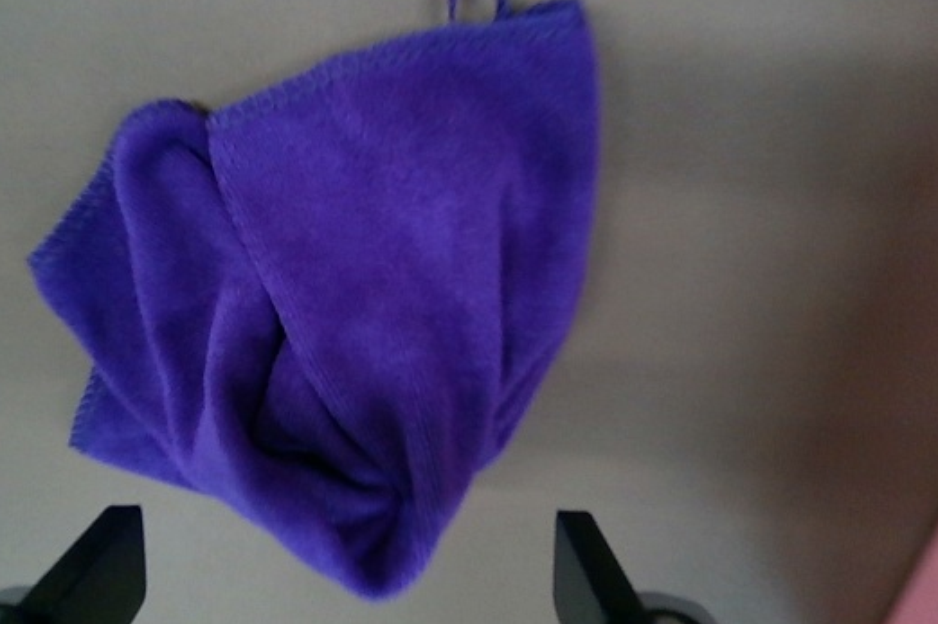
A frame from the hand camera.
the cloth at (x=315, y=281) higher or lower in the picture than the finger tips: higher
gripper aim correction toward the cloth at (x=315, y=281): left 1.2 centimetres / up 5.4 centimetres
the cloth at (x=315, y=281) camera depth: 18.5 centimetres
